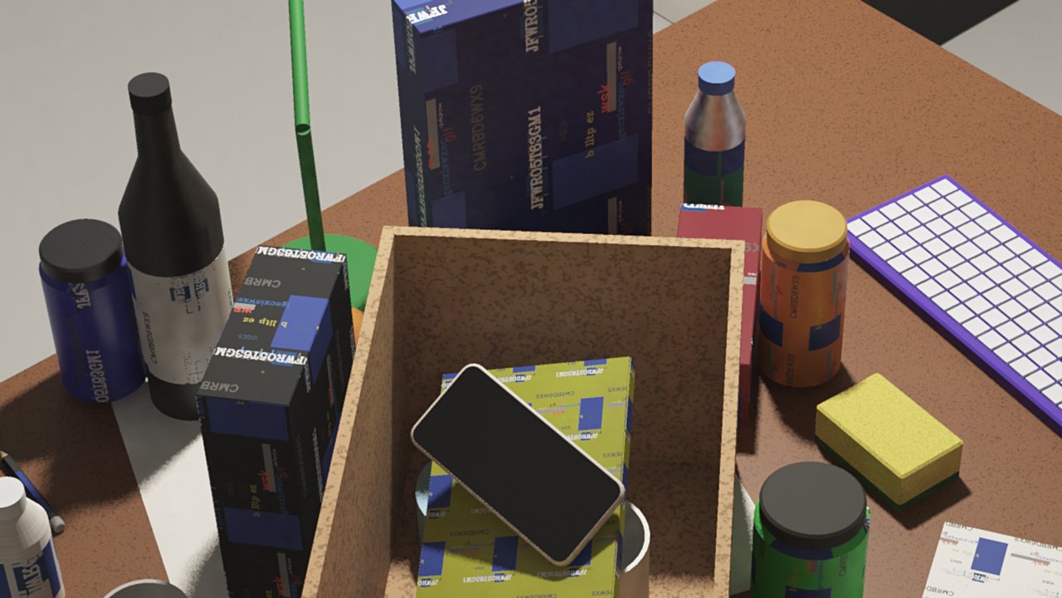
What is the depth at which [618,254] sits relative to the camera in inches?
68.42

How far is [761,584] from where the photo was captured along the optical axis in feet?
5.580

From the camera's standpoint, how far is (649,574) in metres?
1.720

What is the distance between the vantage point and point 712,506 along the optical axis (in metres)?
1.834

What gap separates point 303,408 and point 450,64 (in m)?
0.337

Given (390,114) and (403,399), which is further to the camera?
(390,114)

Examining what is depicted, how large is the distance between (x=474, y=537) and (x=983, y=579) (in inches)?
14.80

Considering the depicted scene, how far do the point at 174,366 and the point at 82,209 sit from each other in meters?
1.371

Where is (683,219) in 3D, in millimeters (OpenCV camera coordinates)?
(125, -65, 1989)

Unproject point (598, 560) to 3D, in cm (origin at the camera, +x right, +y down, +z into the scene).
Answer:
(4.5, 17.4, 162.2)

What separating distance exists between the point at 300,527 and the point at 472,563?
0.444 ft

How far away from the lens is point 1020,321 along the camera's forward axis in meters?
1.960

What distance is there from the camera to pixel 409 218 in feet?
6.610

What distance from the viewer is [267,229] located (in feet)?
10.391

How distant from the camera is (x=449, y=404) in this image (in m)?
1.670

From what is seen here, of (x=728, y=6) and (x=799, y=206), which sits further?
(x=728, y=6)

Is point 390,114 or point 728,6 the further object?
point 390,114
